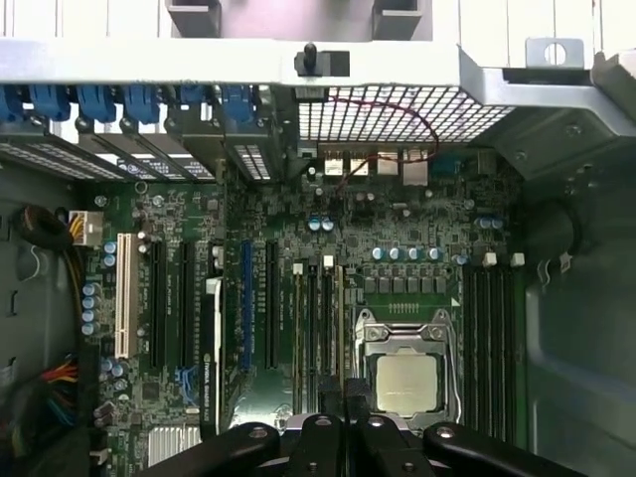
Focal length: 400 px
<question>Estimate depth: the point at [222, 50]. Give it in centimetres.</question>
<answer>roughly 13.9cm</answer>
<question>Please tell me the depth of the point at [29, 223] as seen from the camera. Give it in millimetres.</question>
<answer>roughly 221mm</answer>
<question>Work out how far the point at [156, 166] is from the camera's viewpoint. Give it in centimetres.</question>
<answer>roughly 24.6cm</answer>
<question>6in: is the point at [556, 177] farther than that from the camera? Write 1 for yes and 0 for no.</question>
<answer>1</answer>
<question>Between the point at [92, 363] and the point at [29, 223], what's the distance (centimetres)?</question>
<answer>roughly 10.6cm</answer>
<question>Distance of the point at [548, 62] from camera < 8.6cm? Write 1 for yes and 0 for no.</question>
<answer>0</answer>
